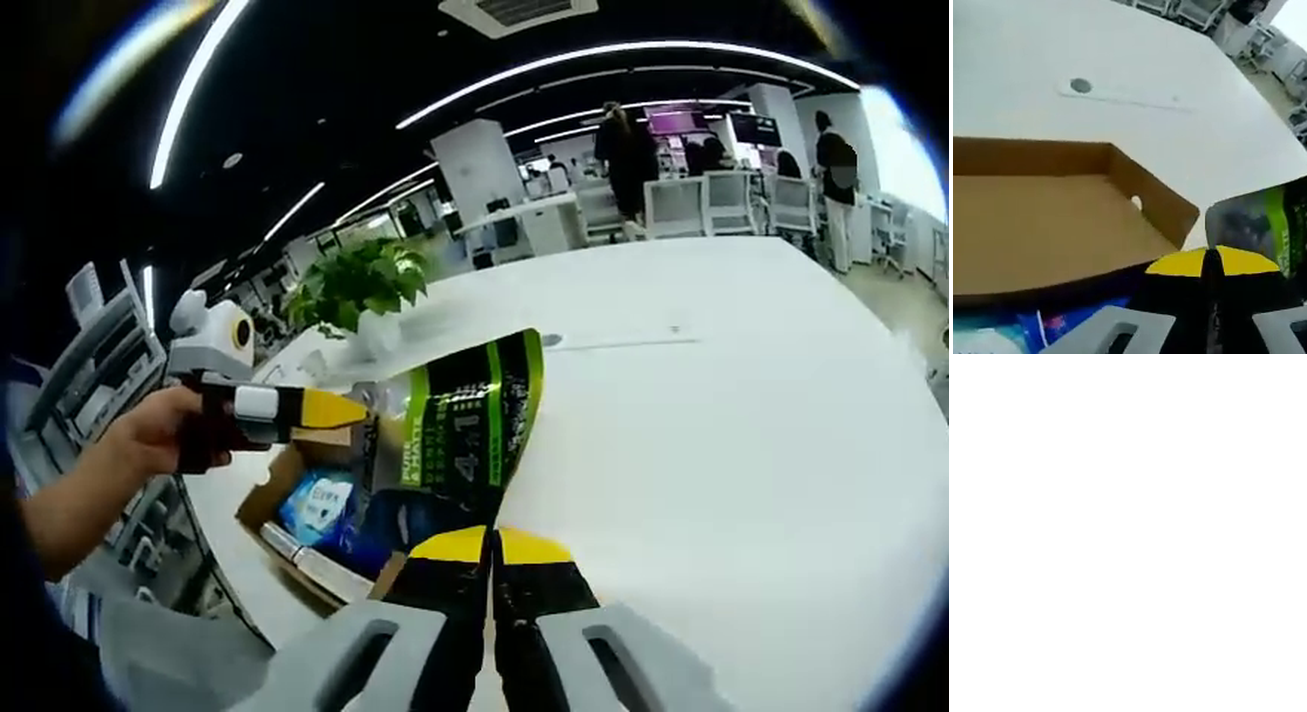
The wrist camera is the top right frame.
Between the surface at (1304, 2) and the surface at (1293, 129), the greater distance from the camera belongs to the surface at (1304, 2).
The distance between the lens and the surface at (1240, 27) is 2.97 m.
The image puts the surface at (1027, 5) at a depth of 0.51 m.
